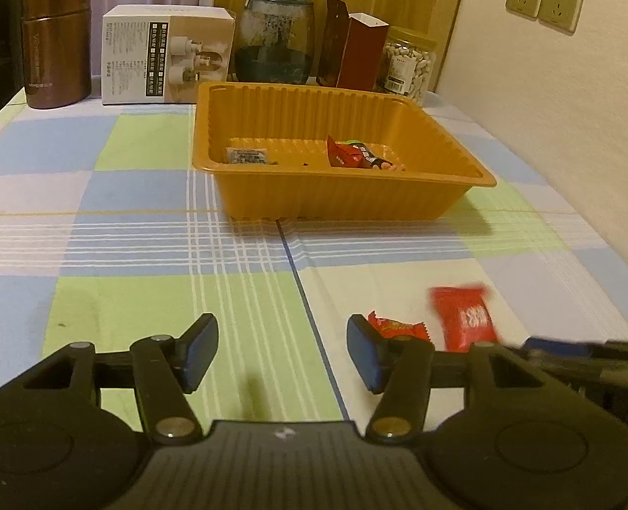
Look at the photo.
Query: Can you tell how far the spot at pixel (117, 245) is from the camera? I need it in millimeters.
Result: ~258 mm
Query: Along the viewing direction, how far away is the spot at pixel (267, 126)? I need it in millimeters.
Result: ~423 mm
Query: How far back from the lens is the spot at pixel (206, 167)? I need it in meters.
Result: ~0.243 m
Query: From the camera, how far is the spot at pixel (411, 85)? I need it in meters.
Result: ~0.605 m
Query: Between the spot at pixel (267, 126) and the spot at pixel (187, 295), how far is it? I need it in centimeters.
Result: ~25.9 cm
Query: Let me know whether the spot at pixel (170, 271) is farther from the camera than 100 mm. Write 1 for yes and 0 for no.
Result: 1
